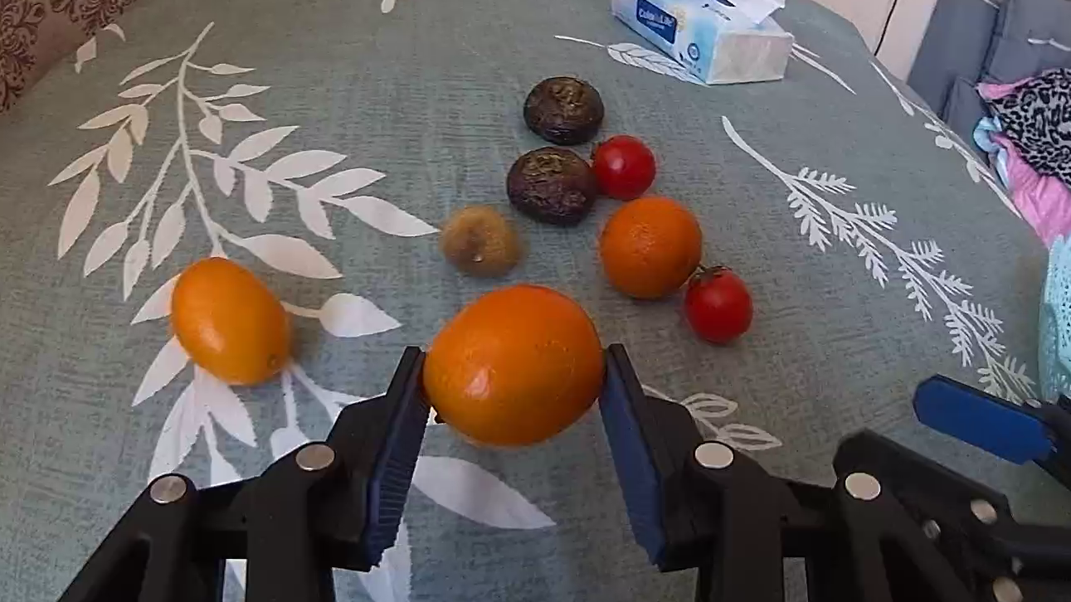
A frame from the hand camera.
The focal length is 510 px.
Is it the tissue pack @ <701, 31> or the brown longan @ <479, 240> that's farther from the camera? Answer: The tissue pack.
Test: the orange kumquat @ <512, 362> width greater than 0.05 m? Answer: No.
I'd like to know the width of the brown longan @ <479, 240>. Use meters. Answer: 0.029 m.
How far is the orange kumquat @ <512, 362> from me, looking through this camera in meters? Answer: 0.102 m.
